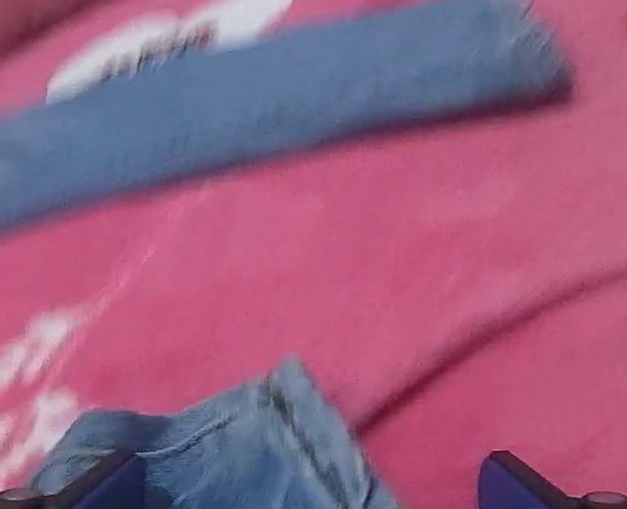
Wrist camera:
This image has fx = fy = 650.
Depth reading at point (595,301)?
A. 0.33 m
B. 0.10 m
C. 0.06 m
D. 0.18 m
D
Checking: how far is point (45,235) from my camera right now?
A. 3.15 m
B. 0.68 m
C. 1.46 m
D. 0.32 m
D
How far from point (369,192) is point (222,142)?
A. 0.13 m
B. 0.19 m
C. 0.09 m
C
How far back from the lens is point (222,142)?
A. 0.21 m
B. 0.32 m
B
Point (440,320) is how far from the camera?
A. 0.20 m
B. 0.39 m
A
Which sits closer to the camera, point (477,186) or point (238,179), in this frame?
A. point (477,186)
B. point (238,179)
A
